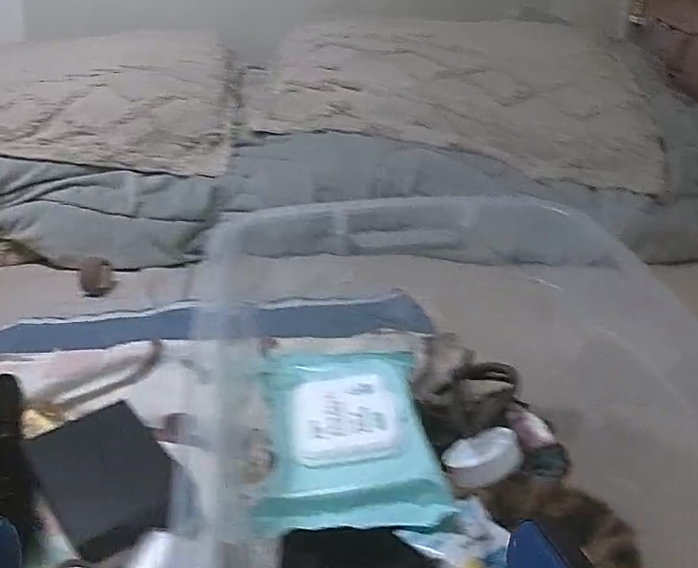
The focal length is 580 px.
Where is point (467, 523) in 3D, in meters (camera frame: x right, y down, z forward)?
(0.067, 0.126, 0.287)

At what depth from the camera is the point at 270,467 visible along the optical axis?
0.292 meters

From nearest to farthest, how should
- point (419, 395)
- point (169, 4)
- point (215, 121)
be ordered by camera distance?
point (419, 395) < point (215, 121) < point (169, 4)

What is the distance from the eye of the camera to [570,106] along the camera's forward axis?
860 mm

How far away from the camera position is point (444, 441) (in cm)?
38.7

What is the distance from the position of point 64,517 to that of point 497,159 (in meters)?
0.759

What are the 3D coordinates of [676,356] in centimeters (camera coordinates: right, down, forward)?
(18.3, 3.4, 28.2)

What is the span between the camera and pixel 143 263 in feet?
2.378

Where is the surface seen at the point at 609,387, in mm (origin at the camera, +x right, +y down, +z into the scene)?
(176, 64, 352)

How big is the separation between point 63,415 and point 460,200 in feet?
1.170

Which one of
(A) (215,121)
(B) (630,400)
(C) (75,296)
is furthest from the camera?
(A) (215,121)

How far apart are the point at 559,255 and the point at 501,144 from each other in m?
0.503

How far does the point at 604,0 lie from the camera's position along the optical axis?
1.227m

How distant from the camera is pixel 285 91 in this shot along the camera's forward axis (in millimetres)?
828

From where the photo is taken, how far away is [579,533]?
27.2cm

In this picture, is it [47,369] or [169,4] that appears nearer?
[47,369]

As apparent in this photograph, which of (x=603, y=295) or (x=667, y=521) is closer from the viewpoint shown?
(x=603, y=295)

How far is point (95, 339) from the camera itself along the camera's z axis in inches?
21.65

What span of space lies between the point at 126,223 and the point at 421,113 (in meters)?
0.454

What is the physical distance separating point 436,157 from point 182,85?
379 mm

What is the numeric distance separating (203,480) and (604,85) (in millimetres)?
961

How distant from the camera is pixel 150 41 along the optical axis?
852 millimetres

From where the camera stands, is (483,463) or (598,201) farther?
(598,201)
